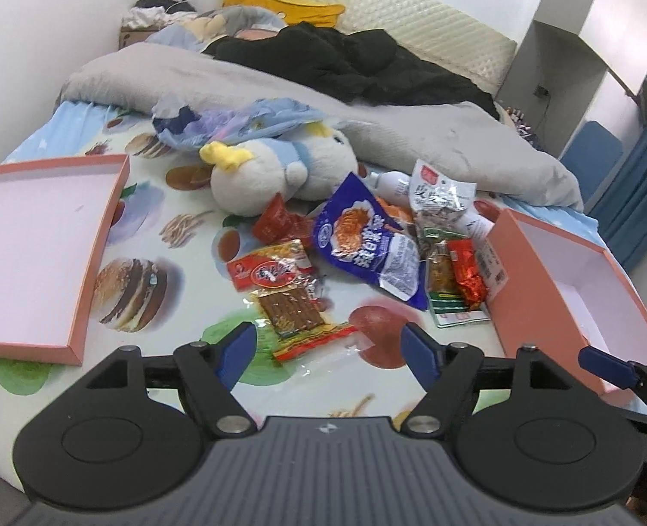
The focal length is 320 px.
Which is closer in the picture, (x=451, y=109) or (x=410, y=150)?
(x=410, y=150)

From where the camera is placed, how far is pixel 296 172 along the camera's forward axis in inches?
14.97

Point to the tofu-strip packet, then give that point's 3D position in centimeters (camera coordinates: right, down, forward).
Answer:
(289, 304), at (-3.6, 4.4, 34.2)

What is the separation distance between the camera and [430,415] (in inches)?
2.49

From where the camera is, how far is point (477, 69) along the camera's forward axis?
1.619 m

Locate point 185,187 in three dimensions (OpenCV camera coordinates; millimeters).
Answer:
(-200, -107, 427)

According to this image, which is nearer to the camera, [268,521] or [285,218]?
[268,521]

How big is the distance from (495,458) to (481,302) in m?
0.426

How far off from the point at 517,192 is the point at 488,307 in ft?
1.404

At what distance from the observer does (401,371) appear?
0.323 m

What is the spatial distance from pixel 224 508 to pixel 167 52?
93.9 centimetres

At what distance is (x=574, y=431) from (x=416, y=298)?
0.365m

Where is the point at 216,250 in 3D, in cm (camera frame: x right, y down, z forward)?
(-12.8, -1.5, 37.0)

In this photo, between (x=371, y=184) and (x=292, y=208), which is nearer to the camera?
(x=292, y=208)

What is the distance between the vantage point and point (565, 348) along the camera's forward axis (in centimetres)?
27.5

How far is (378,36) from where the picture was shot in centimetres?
76.3

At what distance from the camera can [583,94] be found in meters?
1.337

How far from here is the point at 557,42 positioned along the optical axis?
52.65 inches

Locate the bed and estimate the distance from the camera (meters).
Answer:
(192, 237), 0.371 meters
